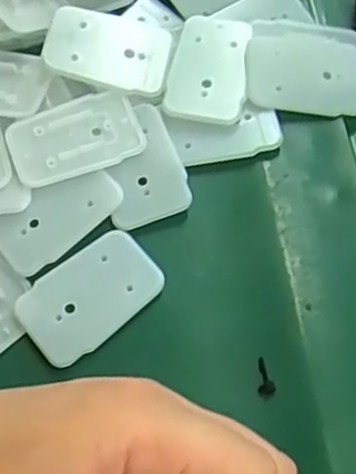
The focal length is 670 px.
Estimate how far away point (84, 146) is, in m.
0.354
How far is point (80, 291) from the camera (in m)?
0.329
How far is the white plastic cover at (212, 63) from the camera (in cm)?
36.9
